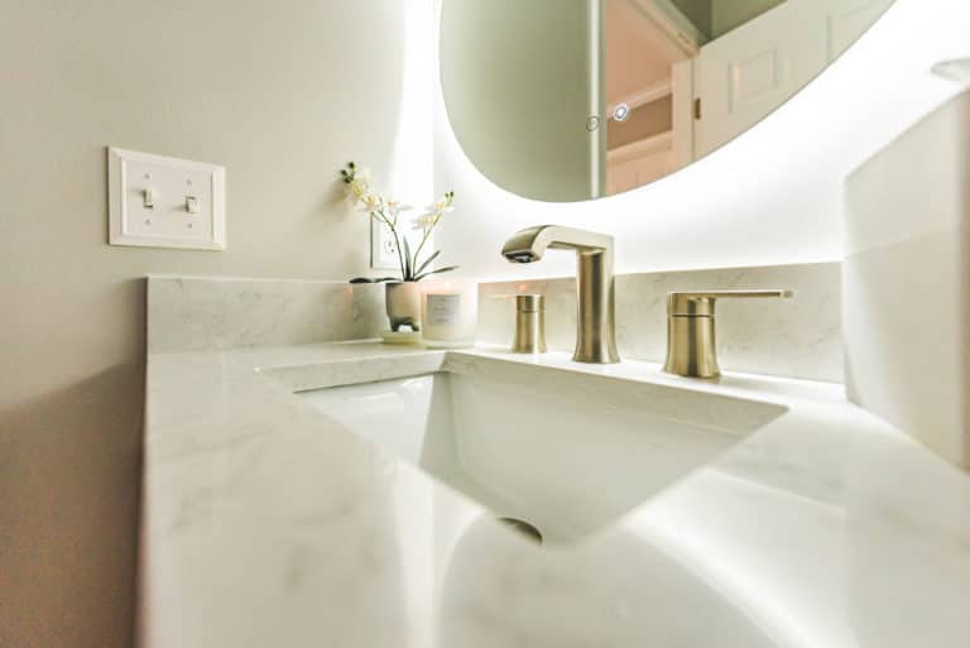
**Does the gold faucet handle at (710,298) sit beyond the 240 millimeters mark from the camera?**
Yes.

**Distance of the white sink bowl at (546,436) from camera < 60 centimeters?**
Yes.

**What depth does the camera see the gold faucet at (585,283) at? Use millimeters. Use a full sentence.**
From the viewpoint of this photo, the gold faucet at (585,283) is 499 millimeters away.

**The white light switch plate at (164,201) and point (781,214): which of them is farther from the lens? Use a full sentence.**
Between the white light switch plate at (164,201) and point (781,214), the one lying at greater depth is the white light switch plate at (164,201).

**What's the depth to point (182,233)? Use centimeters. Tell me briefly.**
Point (182,233) is at a depth of 56.5 centimeters.

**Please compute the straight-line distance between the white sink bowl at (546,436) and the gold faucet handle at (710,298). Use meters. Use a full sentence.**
The gold faucet handle at (710,298) lies at a distance from the white sink bowl at (546,436) of about 0.179 meters.

